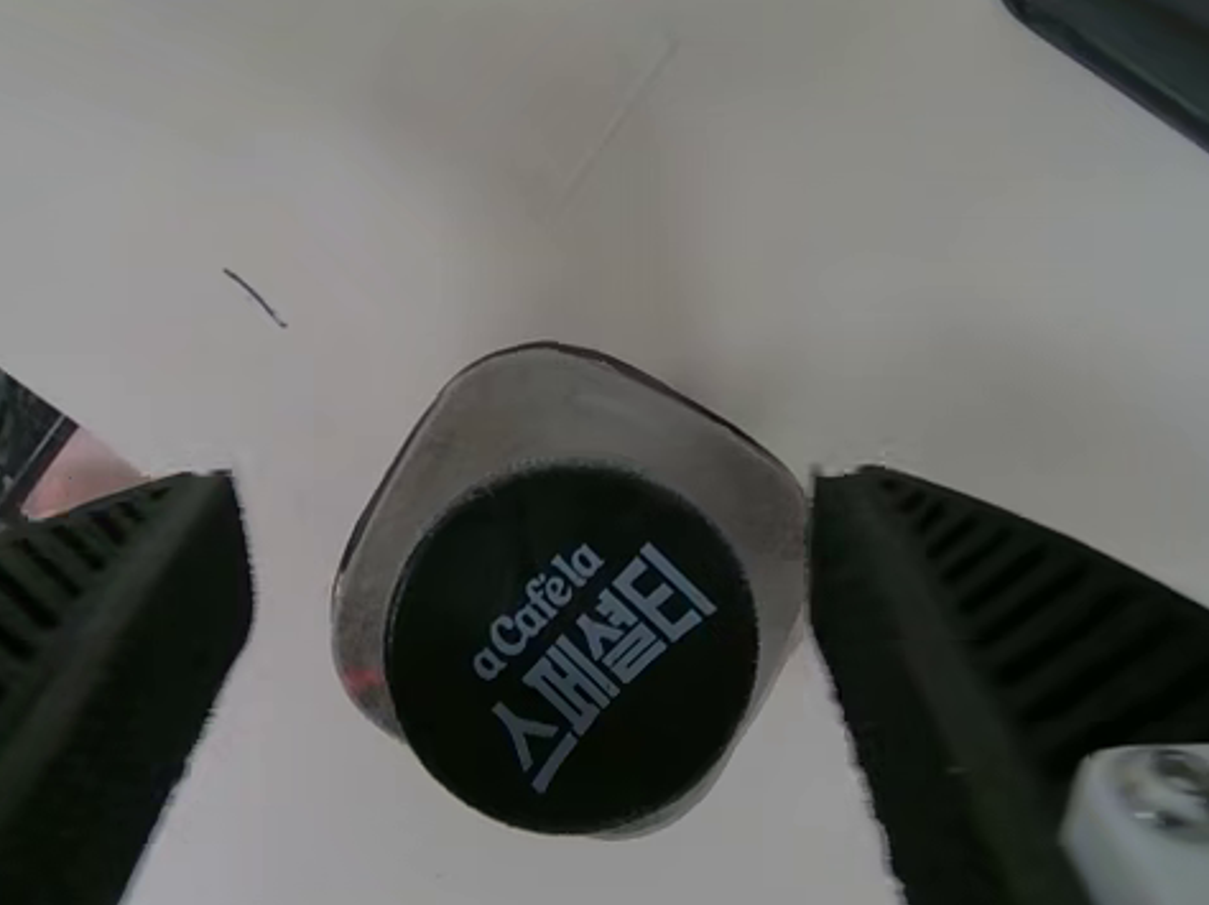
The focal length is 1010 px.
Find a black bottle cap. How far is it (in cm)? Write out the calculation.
Position in the image: (575, 625)
Opposite edges: (386, 648), (756, 648)
Span in pixels = 756 − 386 = 370 px
Real span ≈ 3.8 cm
Depth = focal length × real span / span in pixels = 1010 × 3.8 / 370 = 10.4 cm
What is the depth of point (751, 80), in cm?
27.2
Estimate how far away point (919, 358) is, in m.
0.271
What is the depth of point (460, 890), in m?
0.263
